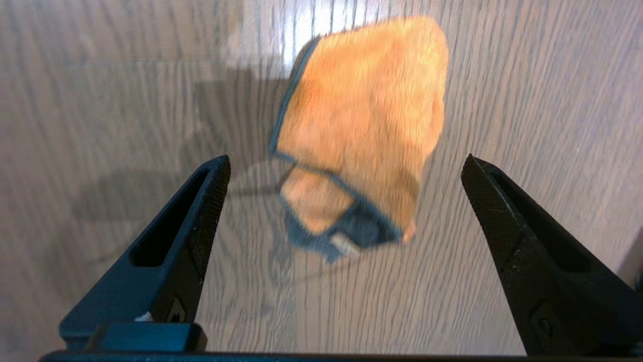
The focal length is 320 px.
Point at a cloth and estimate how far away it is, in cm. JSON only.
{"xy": [361, 115], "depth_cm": 20.2}
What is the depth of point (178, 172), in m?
0.230
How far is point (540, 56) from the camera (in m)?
0.220
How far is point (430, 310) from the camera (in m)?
0.320
